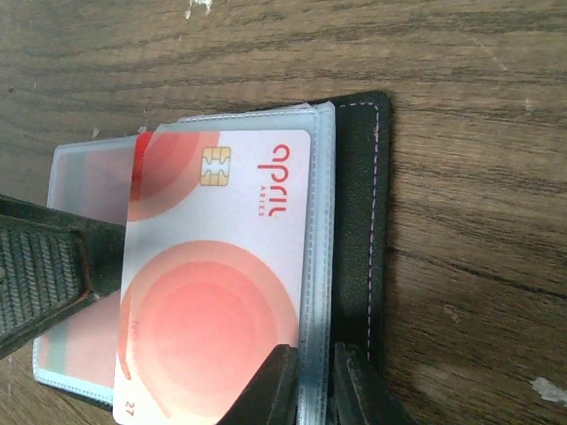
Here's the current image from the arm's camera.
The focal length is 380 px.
to point at the card holder seen at (356, 193) how must the gripper move in left right and up down
I need it in cm. Roughly is fine. Don't use digits.
Answer: One centimetre right / four centimetres up
Sideways, where's the white card seen at (219, 271) compared to the fingertips? I need it in cm. Roughly is fine. Don't use digits.
Answer: Three centimetres left
Approach-axis distance from fingertips to the card holder seen at (356, 193), please. I need it in cm. Roughly is fine. Don't use digits.
Answer: Two centimetres
depth of the white card seen at (219, 271)
I need it in cm. Roughly is fine. Don't use digits.
Answer: Ten centimetres
